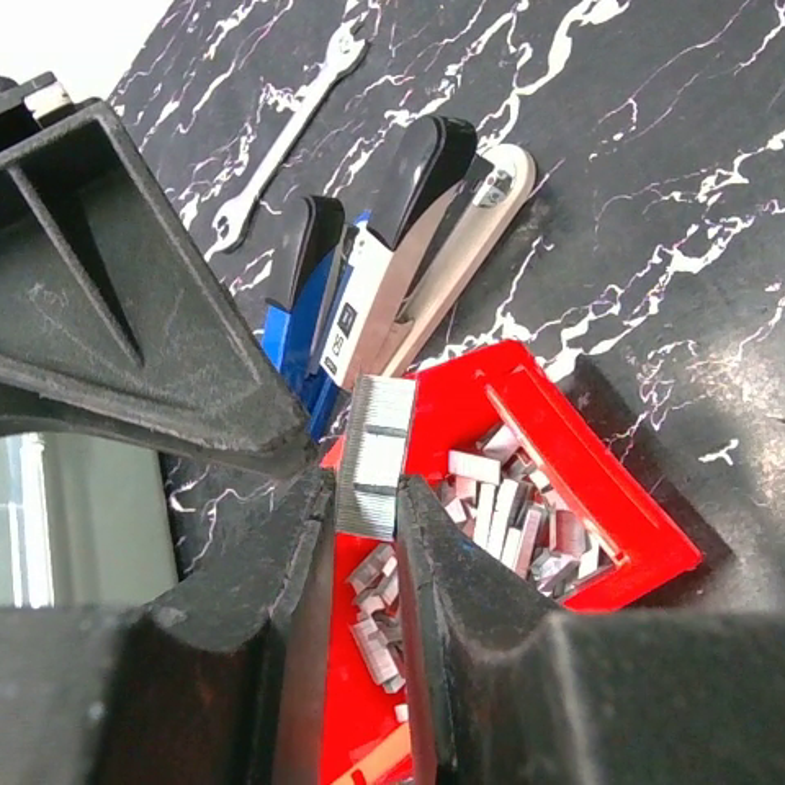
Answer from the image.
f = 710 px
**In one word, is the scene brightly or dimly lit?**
Brightly

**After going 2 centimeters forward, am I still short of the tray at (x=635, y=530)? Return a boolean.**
true

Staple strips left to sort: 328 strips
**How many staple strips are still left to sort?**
328 strips

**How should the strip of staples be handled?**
Grip it gently by its sides so that it doesn't snap apart.

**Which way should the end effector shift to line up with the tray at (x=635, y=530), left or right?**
Confirmed: right.

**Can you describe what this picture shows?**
A dark gripper holds a strip of silver staples above a red container of loose staples, with staplers and a wrench lying on a black marbled surface.

